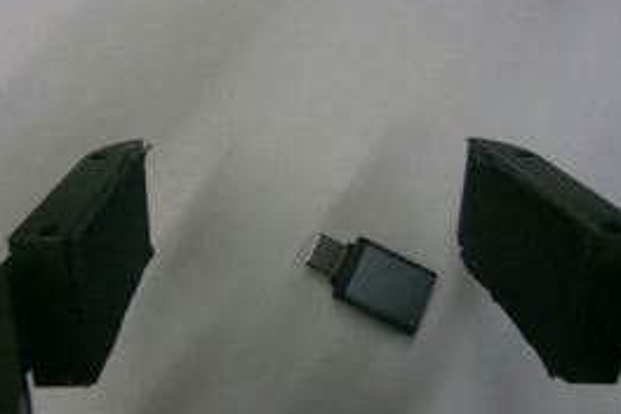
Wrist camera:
End to end, the small dark grey USB adapter at (382, 283) spans about 2.7cm.
The estimated width of the small dark grey USB adapter at (382, 283) is 1.4cm.
Looking through the camera, the small dark grey USB adapter at (382, 283) is about 11.1cm away.
